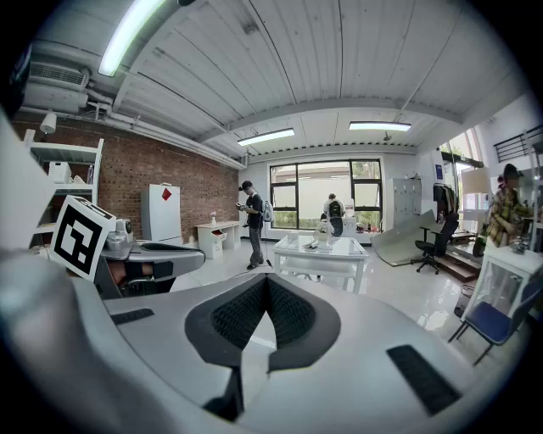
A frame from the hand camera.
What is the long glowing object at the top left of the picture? It is a fluorescent ceiling light.
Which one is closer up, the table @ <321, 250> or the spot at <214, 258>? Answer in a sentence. The table @ <321, 250> is closer.
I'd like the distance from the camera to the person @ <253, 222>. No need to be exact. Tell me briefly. Estimated at 7 feet.
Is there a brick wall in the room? Yes, there is a brick wall on the left side of the room.
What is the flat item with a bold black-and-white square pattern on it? A printed fiducial marker
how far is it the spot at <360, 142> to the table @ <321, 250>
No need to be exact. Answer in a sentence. It's about 12 feet.
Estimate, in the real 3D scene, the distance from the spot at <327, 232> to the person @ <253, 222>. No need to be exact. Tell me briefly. Roughly 4 feet in a straight line.
